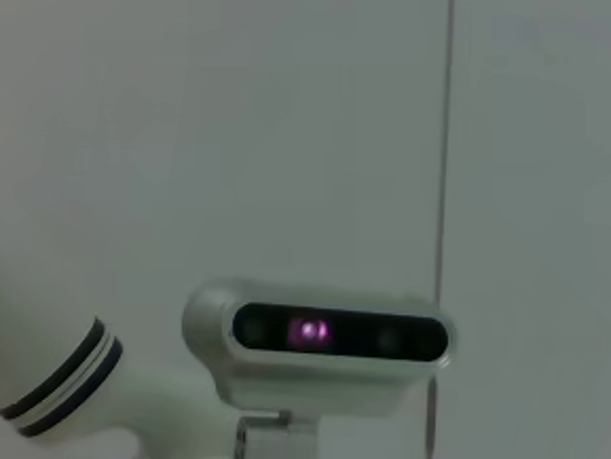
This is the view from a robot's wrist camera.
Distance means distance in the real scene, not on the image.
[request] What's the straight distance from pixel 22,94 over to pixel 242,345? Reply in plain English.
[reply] Somewhere around 38.2 cm.
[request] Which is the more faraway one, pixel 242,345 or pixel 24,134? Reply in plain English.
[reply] Pixel 24,134 is more distant.
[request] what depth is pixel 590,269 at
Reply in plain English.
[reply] Estimated at 79.2 cm.
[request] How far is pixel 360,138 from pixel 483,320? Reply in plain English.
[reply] Straight line: 13.5 cm.
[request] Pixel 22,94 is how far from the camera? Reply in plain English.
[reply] Approximately 74.8 cm.
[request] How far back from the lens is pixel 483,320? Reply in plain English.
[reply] I'd estimate 78.5 cm.
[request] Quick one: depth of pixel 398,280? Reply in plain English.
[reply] Depth: 77.8 cm.
